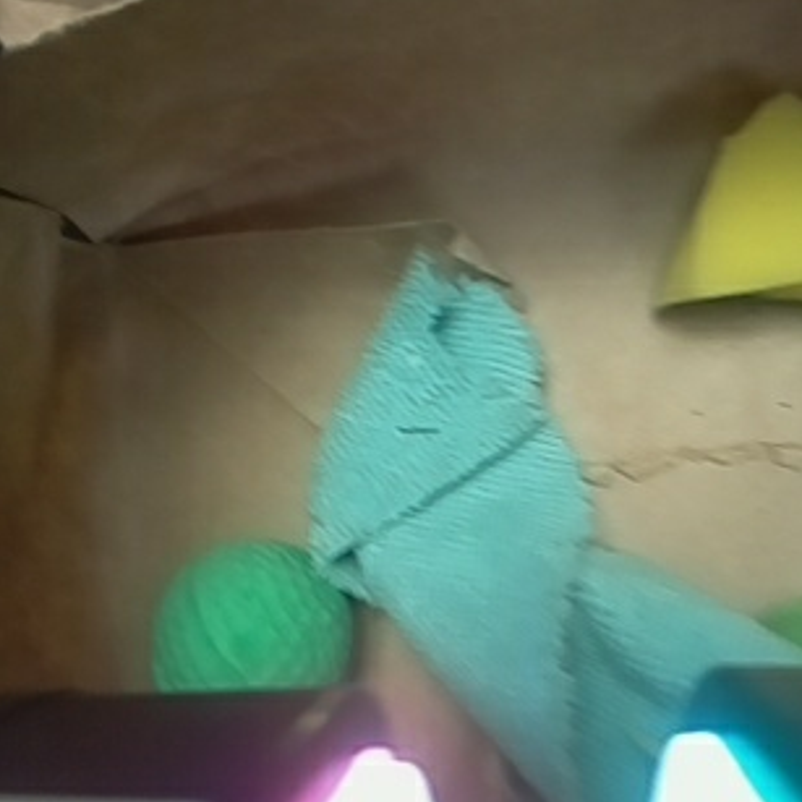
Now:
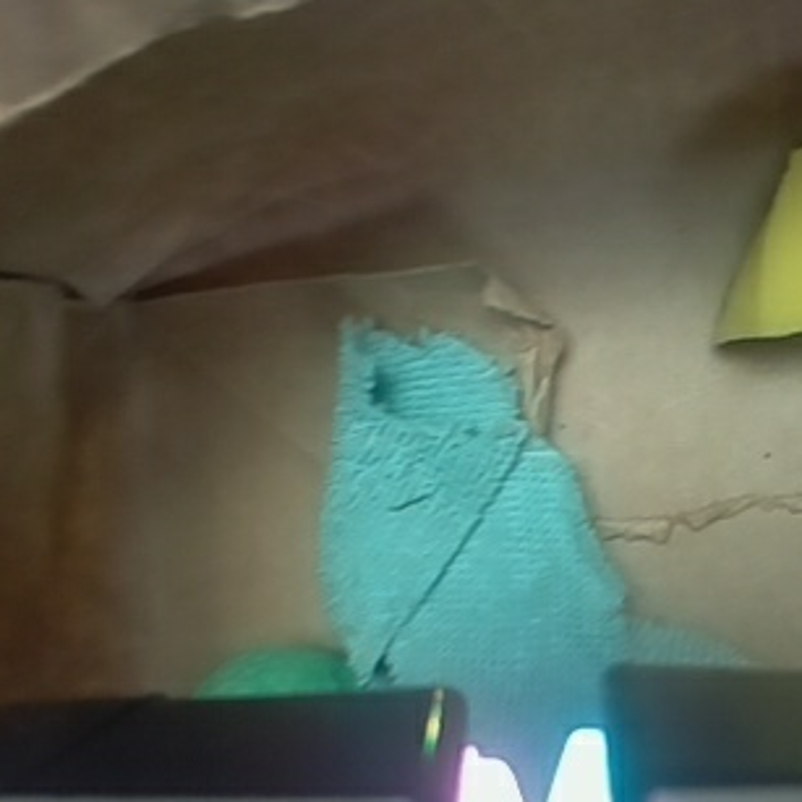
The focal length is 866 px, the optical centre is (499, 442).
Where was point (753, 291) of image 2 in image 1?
[689, 259]
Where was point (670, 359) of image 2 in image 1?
[612, 323]
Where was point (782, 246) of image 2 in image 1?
[713, 219]
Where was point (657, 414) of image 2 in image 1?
[598, 371]
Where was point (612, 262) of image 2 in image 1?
[564, 234]
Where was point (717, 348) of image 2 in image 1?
[654, 314]
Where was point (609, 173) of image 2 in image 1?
[566, 154]
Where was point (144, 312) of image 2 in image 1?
[131, 256]
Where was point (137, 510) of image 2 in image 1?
[112, 441]
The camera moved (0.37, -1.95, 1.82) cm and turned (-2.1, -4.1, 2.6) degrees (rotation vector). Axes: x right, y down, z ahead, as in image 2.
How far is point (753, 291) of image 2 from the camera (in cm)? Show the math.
Match in image 1: (689, 259)
Lens distortion: small
With the camera's turn undone = (689, 259) rotated by (2.1, 4.1, -2.6) degrees = (748, 212)
Disparity in y = 212 - 291 = -79 px
Pixels from centre = 212 - 442 = -230 px
Depth = (focal length · move down - pixels from centre · move ahead) / disparity = (866 · (-1.95) - (-230) · 1.82) / (-79) = (-1688.7 - (-418.6)) / (-79) = -1270.1 / (-79) = 16.1 cm
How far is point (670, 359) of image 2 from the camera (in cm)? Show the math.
Match in image 1: (612, 323)
Lens distortion: small
With the camera's turn undone = (612, 323) rotated by (2.1, 4.1, -2.6) degrees = (670, 282)
Disparity in y = 282 - 359 = -77 px
Pixels from centre = 282 - 442 = -160 px
Depth = (focal length · move down - pixels from centre · move ahead) / disparity = (866 · (-1.95) - (-160) · 1.82) / (-77) = (-1688.7 - (-291.2)) / (-77) = -1397.5 / (-77) = 18.1 cm
